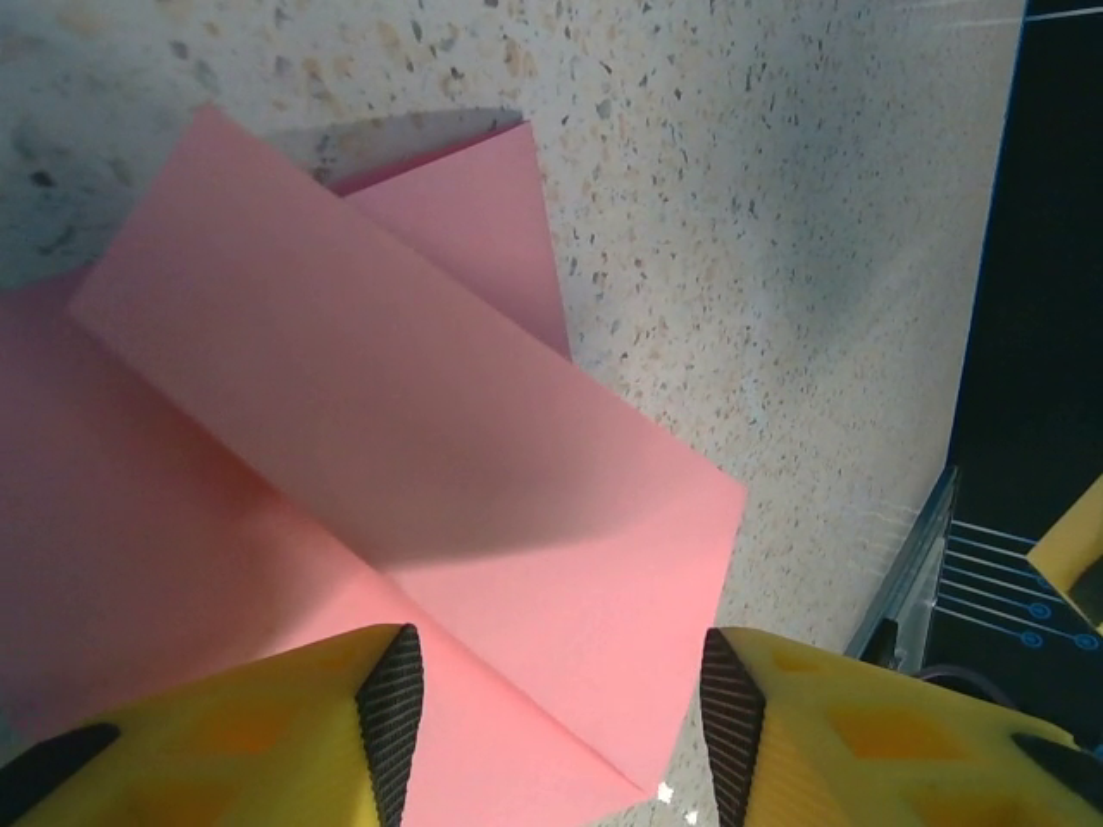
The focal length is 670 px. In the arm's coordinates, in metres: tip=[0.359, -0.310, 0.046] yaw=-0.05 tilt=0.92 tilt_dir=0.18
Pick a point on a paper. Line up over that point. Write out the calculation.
Paper: at (507, 512)
Going straight down, the gripper lands at: (479, 618)
Offset right in the picture ≈ 0.005 m
Offset up in the picture ≈ 0.016 m
Picture right, in the arm's axes = (cos(yaw), sin(yaw)) = (cos(-0.05), sin(-0.05)) = (0.999, -0.050)
Picture up, in the arm's axes = (-sin(yaw), cos(yaw)) = (0.050, 0.999)
Move = offset right * picture right + offset up * picture up = 0.005 * (0.999, -0.050) + 0.016 * (0.050, 0.999) = (0.006, 0.016) m
New position = tip + move = (0.359, -0.310) + (0.006, 0.016) = (0.365, -0.294) m
Distance to move = sqrt(0.006^2 + 0.016^2) = 0.017 m
Lined up before moving (within 0.02 m)? 0.017 < 0.02, so yes
